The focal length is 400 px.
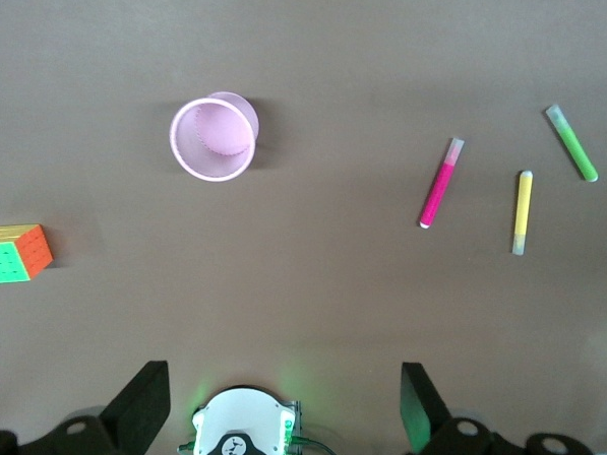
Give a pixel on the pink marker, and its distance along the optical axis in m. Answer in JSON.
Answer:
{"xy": [439, 183], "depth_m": 0.549}

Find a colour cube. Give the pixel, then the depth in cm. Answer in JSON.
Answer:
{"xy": [15, 252], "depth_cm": 51.7}

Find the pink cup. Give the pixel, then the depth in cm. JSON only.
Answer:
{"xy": [214, 138], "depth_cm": 51.5}

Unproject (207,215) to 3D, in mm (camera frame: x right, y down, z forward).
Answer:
(-137, -17, 566)

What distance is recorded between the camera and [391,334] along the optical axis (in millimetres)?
664

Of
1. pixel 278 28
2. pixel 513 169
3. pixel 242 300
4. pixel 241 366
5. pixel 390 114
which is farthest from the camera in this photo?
pixel 241 366

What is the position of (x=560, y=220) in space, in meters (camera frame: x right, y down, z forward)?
(0.389, -0.010, 0.585)

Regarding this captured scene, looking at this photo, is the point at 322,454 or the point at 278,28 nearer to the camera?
the point at 278,28

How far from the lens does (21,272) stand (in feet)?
1.738

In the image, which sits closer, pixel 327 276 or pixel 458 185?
pixel 458 185

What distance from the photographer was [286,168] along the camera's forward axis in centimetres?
54.0

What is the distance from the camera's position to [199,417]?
70.2 centimetres

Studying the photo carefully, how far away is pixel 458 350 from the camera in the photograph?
0.683 metres

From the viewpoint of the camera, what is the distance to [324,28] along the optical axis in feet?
1.550

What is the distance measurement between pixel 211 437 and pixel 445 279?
0.475 meters

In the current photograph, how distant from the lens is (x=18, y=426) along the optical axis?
0.725 m

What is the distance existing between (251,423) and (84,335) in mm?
316

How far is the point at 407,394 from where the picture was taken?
14.1 centimetres

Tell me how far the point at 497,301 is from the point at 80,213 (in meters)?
0.657

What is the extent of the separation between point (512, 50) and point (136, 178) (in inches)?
20.24
